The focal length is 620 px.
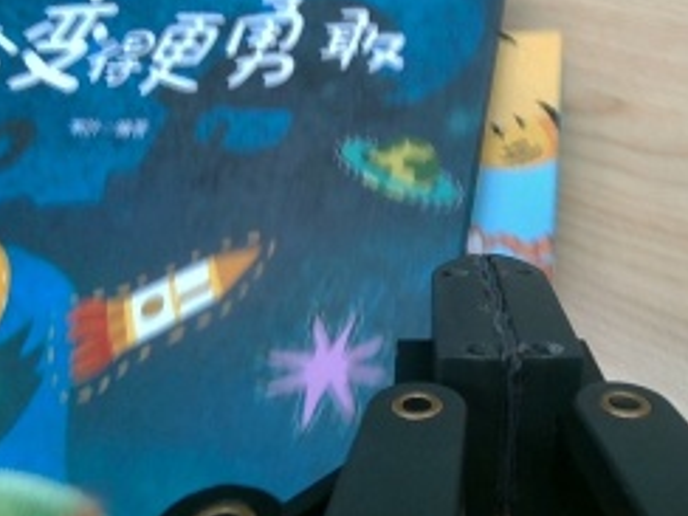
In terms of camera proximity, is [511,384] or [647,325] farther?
[647,325]

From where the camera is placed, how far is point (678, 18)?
0.567 feet

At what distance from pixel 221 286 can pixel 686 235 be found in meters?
0.107

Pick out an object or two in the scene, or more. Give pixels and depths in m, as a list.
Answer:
- yellow book (520, 145): 0.140 m

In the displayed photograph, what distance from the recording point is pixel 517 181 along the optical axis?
0.132 m

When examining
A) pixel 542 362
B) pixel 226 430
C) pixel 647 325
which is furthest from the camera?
pixel 647 325

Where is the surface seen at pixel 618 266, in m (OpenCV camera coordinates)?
(0.066, 0.002, 0.138)

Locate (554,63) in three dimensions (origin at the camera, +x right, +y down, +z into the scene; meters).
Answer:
(0.053, -0.049, 0.149)

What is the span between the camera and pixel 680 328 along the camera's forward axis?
0.415 feet

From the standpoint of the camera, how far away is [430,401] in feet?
0.221

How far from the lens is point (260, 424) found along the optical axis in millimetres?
103

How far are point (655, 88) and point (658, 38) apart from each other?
2.1 cm

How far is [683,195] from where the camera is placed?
143 mm

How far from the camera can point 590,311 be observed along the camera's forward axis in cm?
13.5

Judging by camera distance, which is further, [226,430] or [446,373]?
[226,430]

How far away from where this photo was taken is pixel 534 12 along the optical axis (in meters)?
0.191

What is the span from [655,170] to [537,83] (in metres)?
0.038
